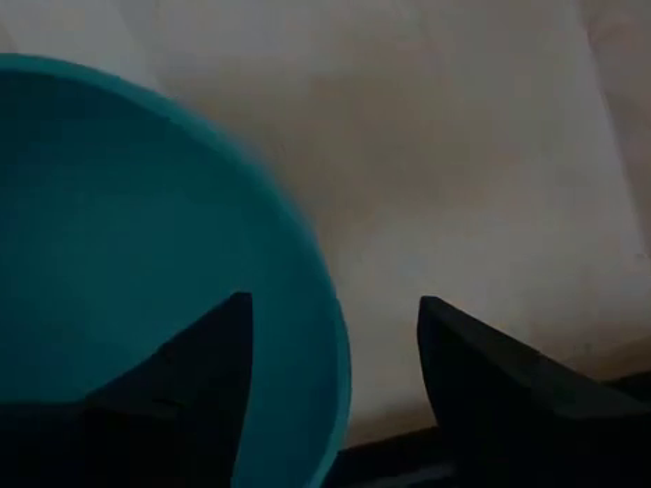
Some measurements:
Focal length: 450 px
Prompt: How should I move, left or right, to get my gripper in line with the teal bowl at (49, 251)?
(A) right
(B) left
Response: B

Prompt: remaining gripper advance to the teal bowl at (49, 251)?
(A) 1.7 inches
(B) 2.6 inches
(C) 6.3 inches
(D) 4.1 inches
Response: B

